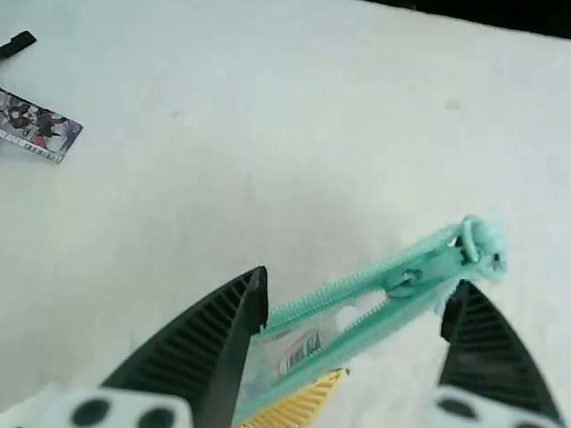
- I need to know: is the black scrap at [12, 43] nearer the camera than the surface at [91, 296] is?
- No
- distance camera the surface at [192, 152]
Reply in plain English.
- The camera is separated from the surface at [192, 152] by 41.2 centimetres.
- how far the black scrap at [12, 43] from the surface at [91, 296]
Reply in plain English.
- Straight-line distance, the black scrap at [12, 43] to the surface at [91, 296]: 34.3 centimetres.
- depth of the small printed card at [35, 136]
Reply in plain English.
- The scene depth at the small printed card at [35, 136] is 43.6 centimetres.
